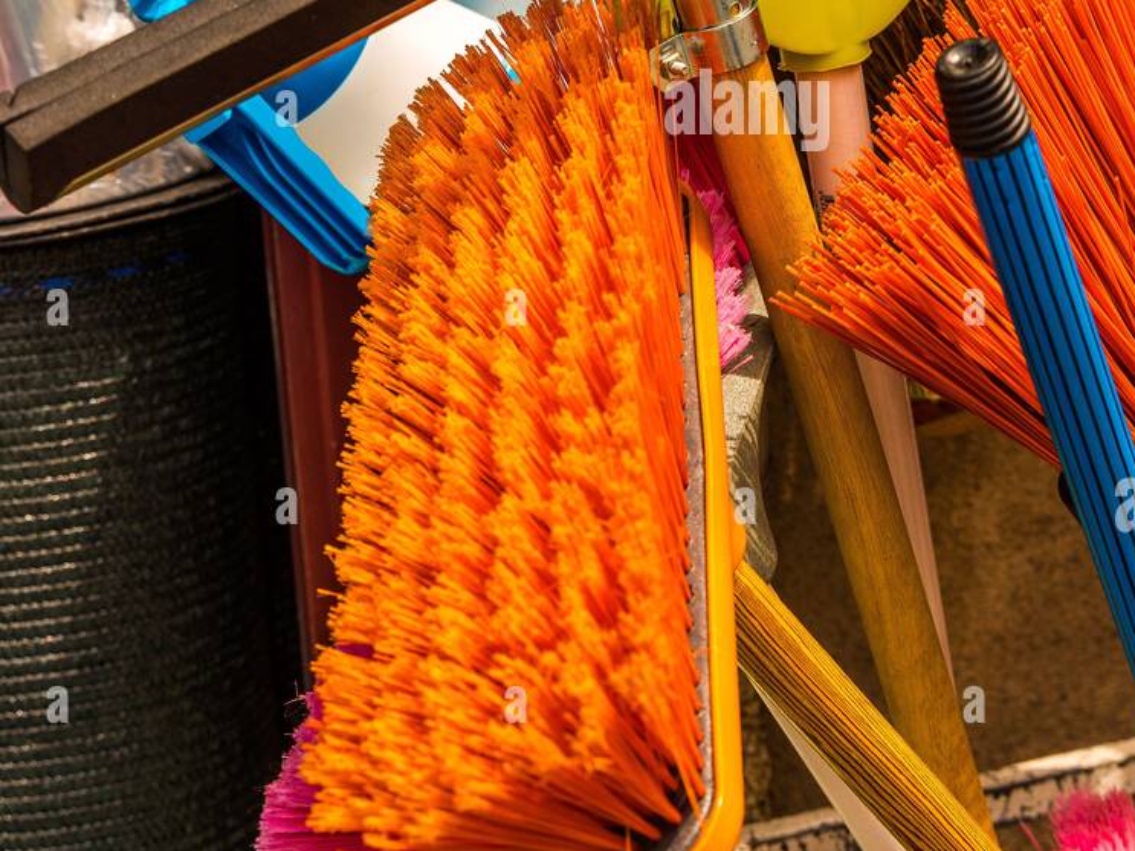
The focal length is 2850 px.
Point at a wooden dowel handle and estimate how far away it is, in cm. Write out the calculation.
Location: (845, 448)
Opposite edges: (737, 78), (992, 836)
Size in pixels = sqrt((992 - 737)**2 + (836 - 78)**2) = 800 px
True size ~ 30.8 cm
Depth = focal length * true size / size in pixels = 2850 * 30.8 / 800 = 109.7 cm
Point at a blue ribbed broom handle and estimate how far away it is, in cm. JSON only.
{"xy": [1125, 552], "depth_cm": 96.7}
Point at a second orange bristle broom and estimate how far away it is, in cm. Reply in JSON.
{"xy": [584, 535], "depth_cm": 87.7}
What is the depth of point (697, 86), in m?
1.04
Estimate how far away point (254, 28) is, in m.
0.92
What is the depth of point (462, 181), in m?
1.02
